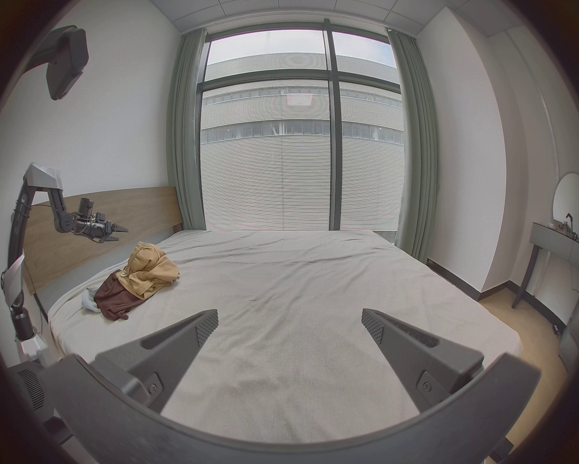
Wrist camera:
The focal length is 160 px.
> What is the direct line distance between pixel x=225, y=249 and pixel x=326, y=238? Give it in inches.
30.1
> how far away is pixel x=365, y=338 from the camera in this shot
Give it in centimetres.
34.6
